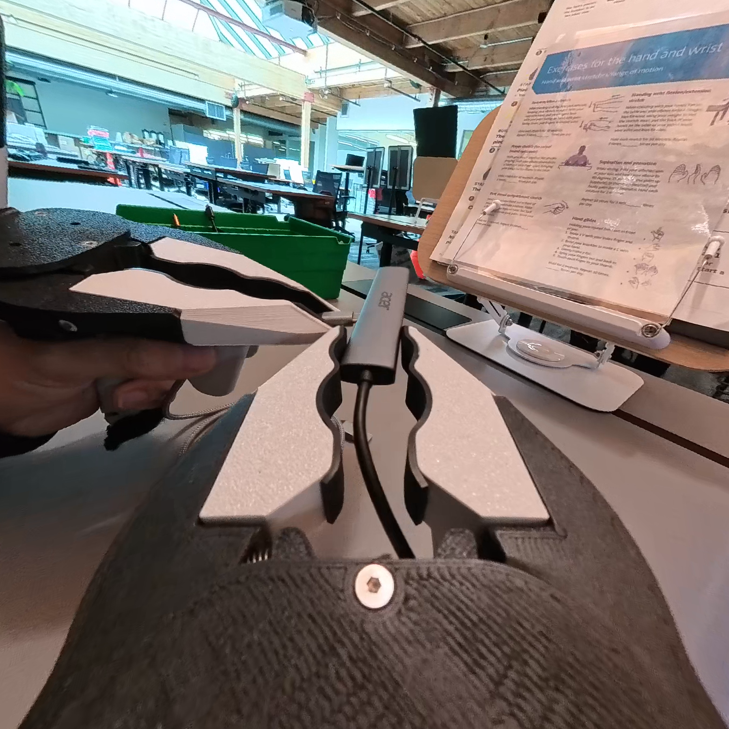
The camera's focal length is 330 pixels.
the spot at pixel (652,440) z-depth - 0.305 m.
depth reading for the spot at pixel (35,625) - 0.139 m.
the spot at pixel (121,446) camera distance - 0.226 m.
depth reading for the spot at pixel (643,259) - 0.280 m.
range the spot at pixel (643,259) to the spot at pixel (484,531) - 0.338 m.
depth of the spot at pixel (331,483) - 0.072 m.
